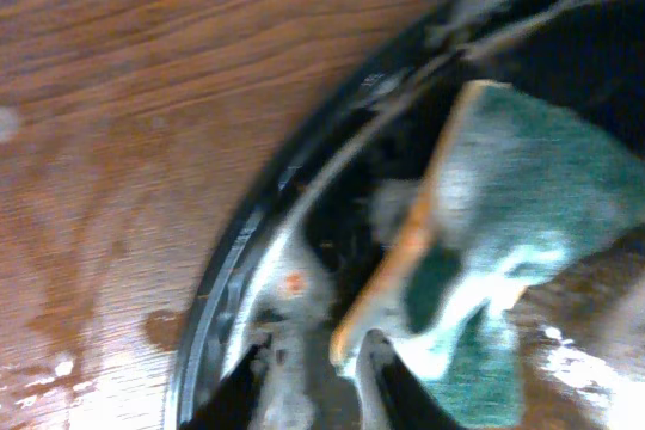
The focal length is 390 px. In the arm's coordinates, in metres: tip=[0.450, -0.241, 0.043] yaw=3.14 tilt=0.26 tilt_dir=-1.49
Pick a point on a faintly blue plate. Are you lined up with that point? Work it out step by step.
Faintly blue plate: pixel (607, 59)
Going straight down, the gripper lands at: (323, 285)
Error right in the picture: about 0.092 m
Error up in the picture: about 0.079 m
Picture right, in the arm's axes = (cos(yaw), sin(yaw)) = (cos(3.14), sin(3.14)) = (-1.000, 0.002)
Picture up, in the arm's axes = (-sin(yaw), cos(yaw)) = (-0.002, -1.000)
Move = error right * picture right + error up * picture up = 0.092 * (-1.000, 0.002) + 0.079 * (-0.002, -1.000) = (-0.092, -0.079) m
New position = tip + move = (0.450, -0.241) + (-0.092, -0.079) = (0.358, -0.320) m
Distance to move = sqrt((-0.092)^2 + (-0.079)^2) = 0.121 m
Lined up (within 0.02 m)? 0.121 >= 0.02, so no
